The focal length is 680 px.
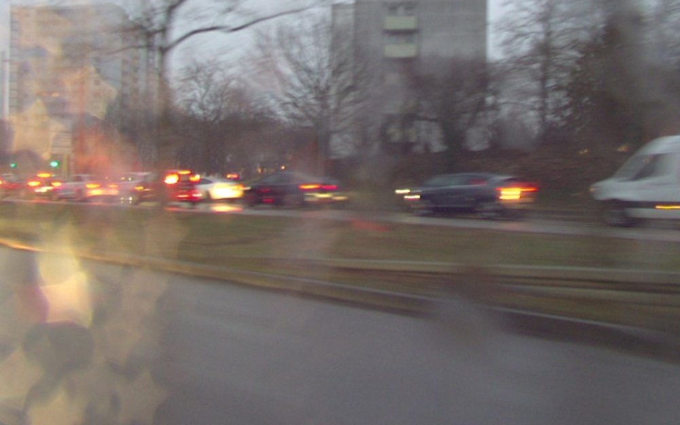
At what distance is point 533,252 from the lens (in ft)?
37.4

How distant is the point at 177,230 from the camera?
17.0m

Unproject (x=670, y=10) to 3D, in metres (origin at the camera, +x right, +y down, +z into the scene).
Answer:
(16.00, -9.50, 31.94)

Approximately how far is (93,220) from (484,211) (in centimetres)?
1225

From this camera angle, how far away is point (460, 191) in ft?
75.9

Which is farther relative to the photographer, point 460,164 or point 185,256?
point 460,164

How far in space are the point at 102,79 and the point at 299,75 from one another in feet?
86.8

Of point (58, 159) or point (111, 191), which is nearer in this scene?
point (111, 191)

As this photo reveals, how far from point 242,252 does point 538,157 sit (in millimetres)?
30666

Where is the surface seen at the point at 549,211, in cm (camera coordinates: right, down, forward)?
(982, -7, 3179)

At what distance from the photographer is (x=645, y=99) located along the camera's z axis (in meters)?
32.7

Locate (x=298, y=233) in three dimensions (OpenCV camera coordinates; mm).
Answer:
(-925, 453, 15296)

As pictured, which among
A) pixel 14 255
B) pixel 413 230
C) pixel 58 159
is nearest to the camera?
pixel 14 255

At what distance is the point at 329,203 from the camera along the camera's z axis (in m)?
28.9

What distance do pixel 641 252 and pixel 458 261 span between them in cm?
297

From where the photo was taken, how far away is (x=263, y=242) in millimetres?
14534

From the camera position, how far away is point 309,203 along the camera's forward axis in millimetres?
28492

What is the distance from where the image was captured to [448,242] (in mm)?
12718

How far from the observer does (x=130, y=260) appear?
33.5 ft

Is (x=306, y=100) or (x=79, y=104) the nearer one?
(x=306, y=100)

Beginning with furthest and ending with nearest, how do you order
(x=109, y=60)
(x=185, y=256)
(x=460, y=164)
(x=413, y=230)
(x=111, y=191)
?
(x=460, y=164), (x=111, y=191), (x=109, y=60), (x=413, y=230), (x=185, y=256)

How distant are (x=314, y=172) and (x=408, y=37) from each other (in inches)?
1045

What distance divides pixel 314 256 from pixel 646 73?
2326cm
